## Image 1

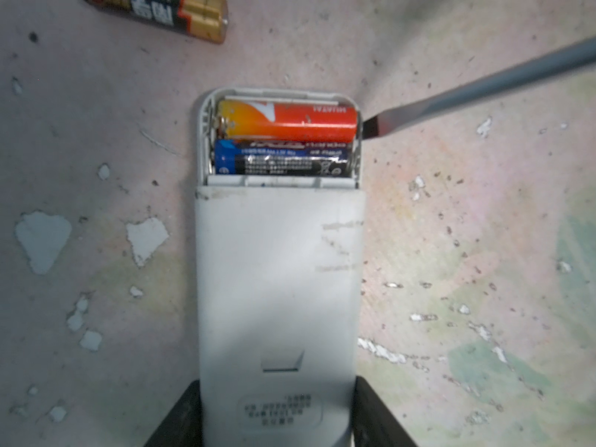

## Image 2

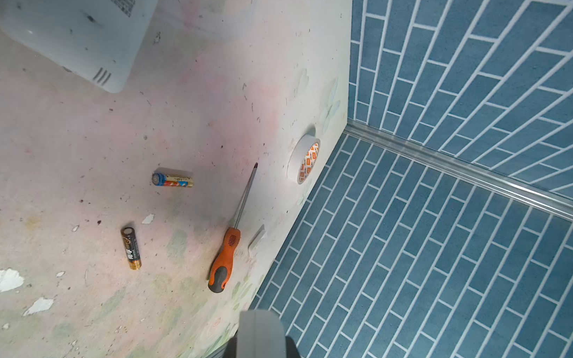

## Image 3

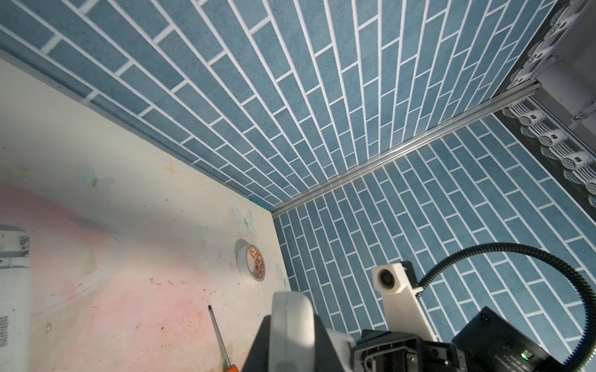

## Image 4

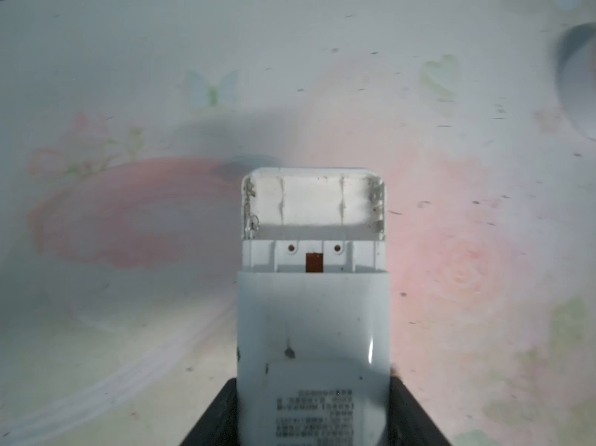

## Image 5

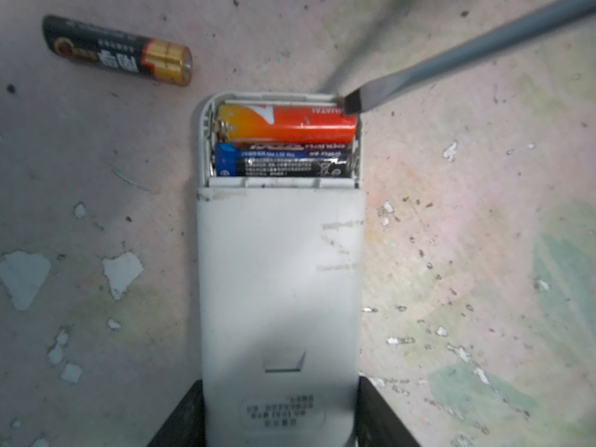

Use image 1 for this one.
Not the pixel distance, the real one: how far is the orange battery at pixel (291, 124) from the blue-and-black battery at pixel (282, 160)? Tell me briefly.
Straight line: 10 millimeters.
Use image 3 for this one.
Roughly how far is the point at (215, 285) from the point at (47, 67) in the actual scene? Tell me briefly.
roughly 395 millimeters
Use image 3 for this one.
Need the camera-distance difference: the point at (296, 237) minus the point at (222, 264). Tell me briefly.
It's 391 millimeters farther away.
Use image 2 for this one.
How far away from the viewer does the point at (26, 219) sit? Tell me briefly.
I'd say 121 millimeters.
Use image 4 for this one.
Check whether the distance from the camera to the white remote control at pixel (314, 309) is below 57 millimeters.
No.
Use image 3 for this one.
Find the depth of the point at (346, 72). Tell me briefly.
Roughly 430 millimeters.
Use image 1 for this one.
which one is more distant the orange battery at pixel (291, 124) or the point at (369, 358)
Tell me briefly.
Farther: the point at (369, 358)
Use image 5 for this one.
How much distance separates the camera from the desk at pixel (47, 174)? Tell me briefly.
Looks like 83 millimeters.
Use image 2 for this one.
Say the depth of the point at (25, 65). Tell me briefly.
Depth: 107 millimeters.
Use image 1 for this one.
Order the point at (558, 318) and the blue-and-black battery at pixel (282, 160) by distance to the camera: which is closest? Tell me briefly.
That would be the blue-and-black battery at pixel (282, 160).
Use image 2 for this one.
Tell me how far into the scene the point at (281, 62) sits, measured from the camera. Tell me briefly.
I'd estimate 311 millimeters.
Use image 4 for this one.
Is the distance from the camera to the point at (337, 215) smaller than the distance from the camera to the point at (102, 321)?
Yes.
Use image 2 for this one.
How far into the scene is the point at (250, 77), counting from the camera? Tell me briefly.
It's 266 millimeters away.
